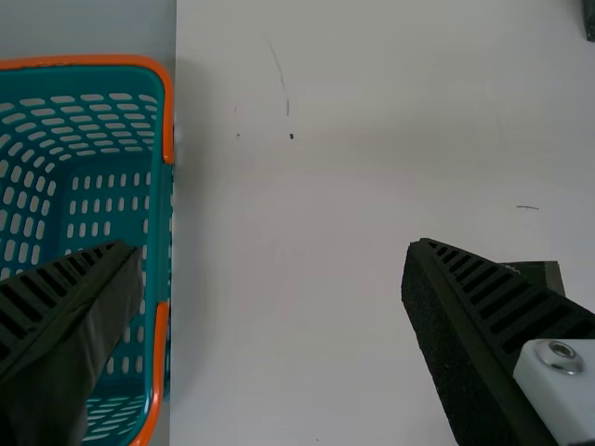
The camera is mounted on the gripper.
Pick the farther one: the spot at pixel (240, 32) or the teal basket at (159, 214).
The spot at pixel (240, 32)
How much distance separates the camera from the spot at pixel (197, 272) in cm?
36.0cm
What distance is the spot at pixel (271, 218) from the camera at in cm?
37.3cm
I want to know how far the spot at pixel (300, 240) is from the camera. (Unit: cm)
36.8cm
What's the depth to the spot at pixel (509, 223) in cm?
37.3cm
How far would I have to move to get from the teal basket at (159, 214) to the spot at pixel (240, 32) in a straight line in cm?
25.5cm
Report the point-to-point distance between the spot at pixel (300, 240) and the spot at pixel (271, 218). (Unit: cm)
3.7cm
